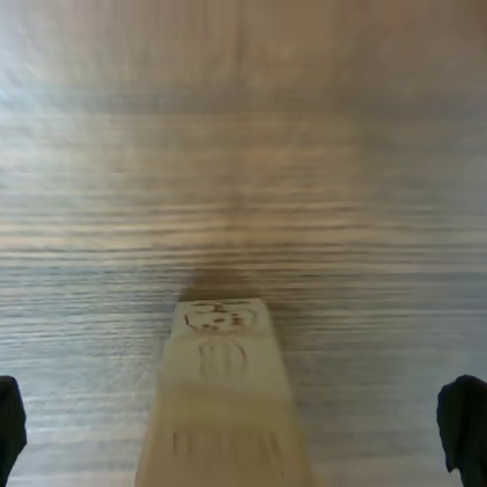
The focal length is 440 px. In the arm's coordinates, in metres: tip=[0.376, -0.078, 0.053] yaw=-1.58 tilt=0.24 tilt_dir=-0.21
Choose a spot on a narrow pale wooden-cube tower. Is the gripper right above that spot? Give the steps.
Narrow pale wooden-cube tower: pixel (222, 392)
Where the gripper would land: (234, 400)
Offset right in the image ≈ -0.002 m
Offset up in the image ≈ -0.001 m
Image right, in the arm's axes = (cos(yaw), sin(yaw)) = (cos(-1.58), sin(-1.58)) = (-0.009, -1.000)
Image up, in the arm's axes = (-sin(yaw), cos(yaw)) = (1.000, -0.009)
Move = offset right × image right + offset up × image up = -0.002 × (-0.009, -1.000) + (-0.001) × (1.000, -0.009) = (-0.001, 0.002) m
New position = tip + move = (0.376, -0.078) + (-0.001, 0.002) = (0.375, -0.076) m
Length of the move = √((-0.001)² + 0.002²) = 0.002 m
Lined up (within 0.02 m)? 0.002 < 0.02, so yes
